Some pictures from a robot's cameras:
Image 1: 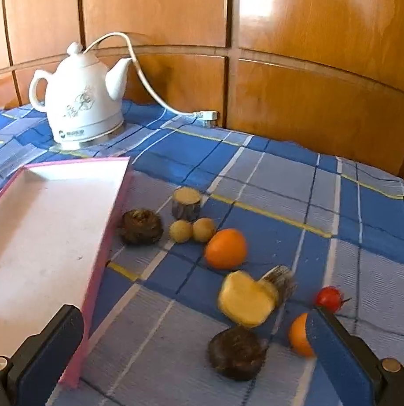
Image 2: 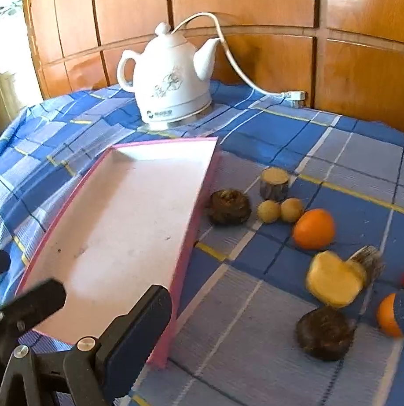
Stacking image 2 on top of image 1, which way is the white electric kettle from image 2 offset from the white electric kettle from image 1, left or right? Right.
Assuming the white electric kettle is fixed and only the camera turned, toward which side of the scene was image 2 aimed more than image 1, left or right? Left.
